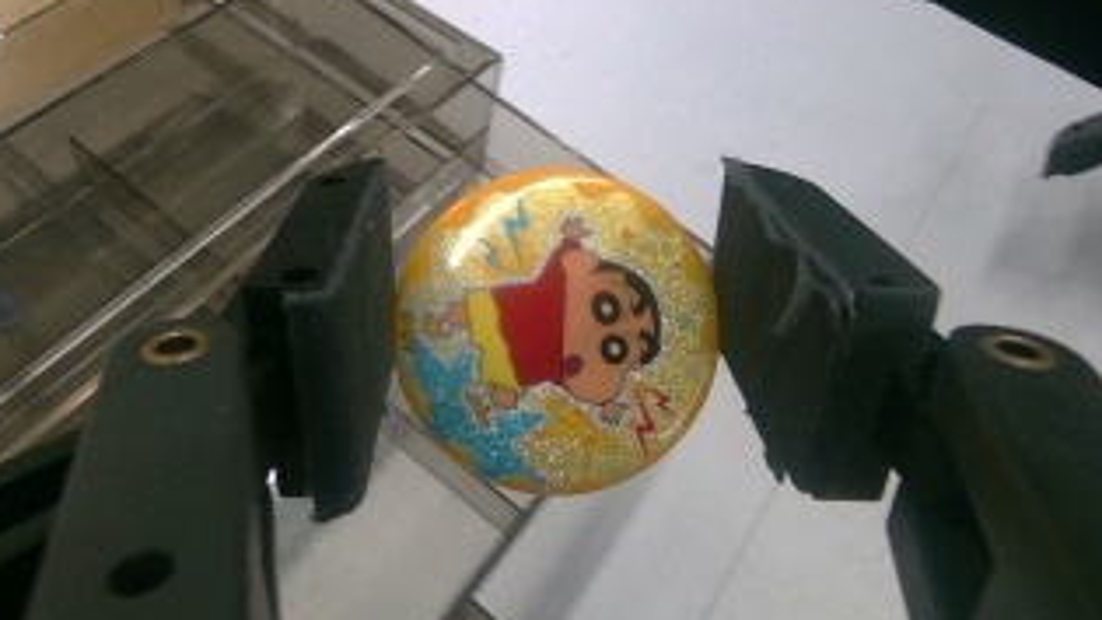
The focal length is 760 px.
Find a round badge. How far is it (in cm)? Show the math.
Location: (557, 334)
Edges: (556, 169), (556, 492)
Size in pixels = 492 - 169 = 323 px
True size: about 3.9 cm
Depth = focal length * true size / size in pixels = 760 * 3.9 / 323 = 9.2 cm
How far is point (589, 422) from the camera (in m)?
0.089
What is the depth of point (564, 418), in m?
0.089
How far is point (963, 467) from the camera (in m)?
0.064
